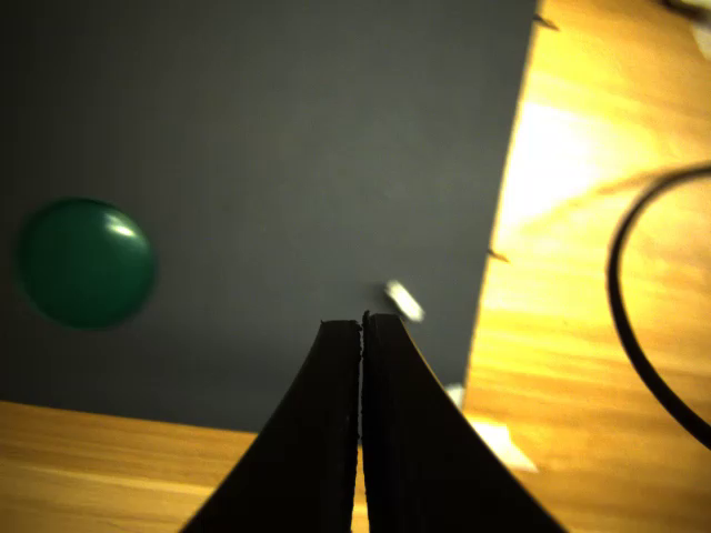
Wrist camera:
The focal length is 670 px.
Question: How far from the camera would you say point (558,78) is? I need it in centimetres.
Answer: The depth is 37.5 cm.

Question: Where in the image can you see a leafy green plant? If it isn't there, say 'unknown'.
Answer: unknown

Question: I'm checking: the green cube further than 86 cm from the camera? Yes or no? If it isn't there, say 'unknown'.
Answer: unknown

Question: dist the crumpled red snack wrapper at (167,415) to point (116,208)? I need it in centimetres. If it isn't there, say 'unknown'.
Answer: unknown

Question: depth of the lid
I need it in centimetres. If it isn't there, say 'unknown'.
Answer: I'd estimate 34.4 cm.

